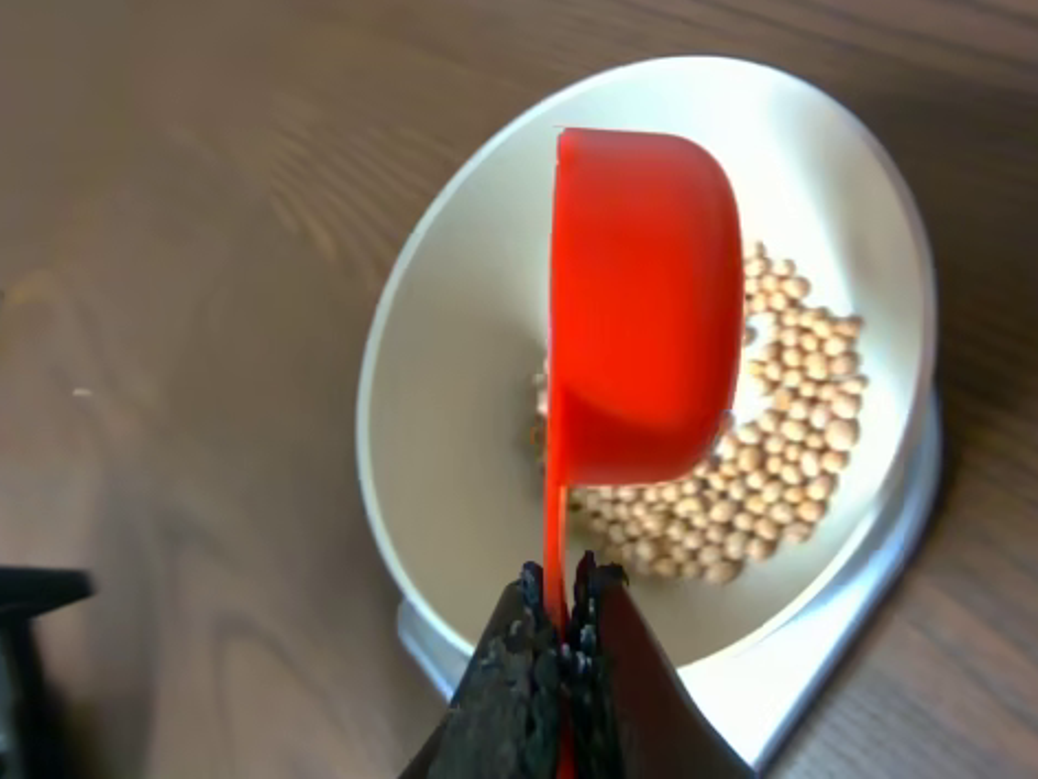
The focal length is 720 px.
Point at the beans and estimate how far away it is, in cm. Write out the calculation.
Position in the image: (783, 436)
Edges: (650, 575), (835, 312)
Size in pixels = √((835 - 650)² + (575 - 312)²) = 322 px
Actual size ≈ 9.6 cm
Distance = focal length · actual size / size in pixels = 720 · 9.6 / 322 = 21.5 cm
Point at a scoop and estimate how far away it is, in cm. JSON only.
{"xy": [643, 302], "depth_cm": 9.4}
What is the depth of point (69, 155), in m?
0.76
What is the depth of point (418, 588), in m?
0.20
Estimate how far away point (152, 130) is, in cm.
69.7
